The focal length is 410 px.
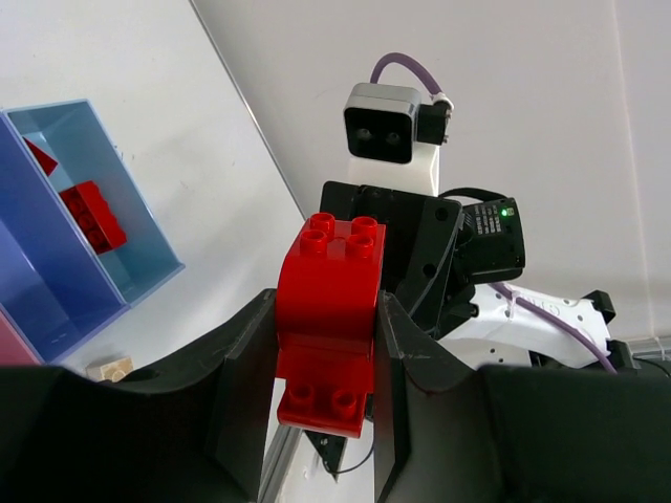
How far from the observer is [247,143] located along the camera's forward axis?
67.8 cm

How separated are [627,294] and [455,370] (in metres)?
0.893

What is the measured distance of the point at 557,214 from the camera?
0.733 metres

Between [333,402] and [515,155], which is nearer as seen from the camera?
[333,402]

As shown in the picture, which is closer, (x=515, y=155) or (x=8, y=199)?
(x=8, y=199)

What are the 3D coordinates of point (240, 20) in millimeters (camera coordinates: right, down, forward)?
(-159, -393, 684)

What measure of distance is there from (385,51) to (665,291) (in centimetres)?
67.8

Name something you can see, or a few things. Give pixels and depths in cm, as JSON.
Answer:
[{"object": "light-blue bin", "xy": [134, 248], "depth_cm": 39.8}]

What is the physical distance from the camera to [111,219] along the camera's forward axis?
0.378 m

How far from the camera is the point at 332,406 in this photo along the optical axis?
0.494ft

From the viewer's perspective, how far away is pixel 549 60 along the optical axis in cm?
61.1

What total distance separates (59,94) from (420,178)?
1.214 feet

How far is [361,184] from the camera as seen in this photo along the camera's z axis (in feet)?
0.856

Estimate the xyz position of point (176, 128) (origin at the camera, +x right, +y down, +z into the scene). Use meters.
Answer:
(-0.207, -0.166, 0.535)

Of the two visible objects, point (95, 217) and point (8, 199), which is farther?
point (95, 217)

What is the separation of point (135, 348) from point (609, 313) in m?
0.504

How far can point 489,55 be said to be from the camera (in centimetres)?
62.5

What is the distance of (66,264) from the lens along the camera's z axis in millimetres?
326
